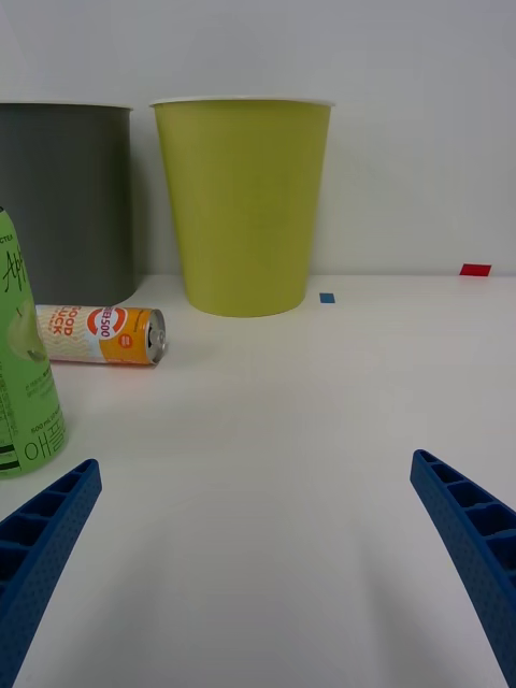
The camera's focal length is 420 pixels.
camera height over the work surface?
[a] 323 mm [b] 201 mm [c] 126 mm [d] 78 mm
[b] 201 mm
